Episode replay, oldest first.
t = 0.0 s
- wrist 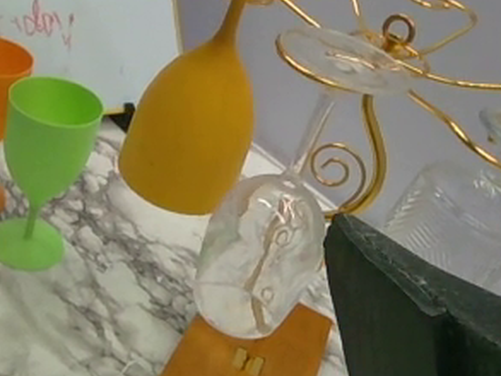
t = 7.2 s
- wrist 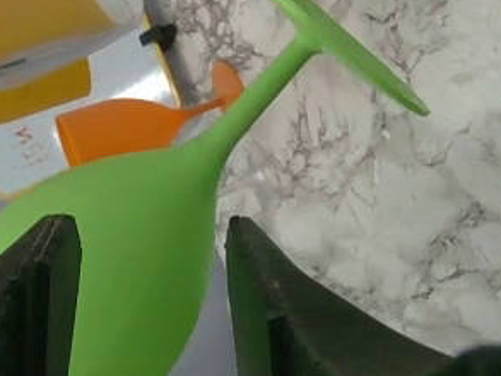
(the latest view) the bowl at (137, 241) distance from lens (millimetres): 186
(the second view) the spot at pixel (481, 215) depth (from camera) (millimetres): 396
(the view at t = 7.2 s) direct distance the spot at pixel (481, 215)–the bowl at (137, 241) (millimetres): 264
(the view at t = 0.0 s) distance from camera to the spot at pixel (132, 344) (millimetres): 595
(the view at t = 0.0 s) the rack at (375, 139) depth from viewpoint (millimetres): 467
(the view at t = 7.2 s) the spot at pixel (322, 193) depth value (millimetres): 560
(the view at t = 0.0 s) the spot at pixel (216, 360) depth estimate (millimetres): 588
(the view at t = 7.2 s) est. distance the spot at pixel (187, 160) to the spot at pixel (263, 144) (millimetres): 442
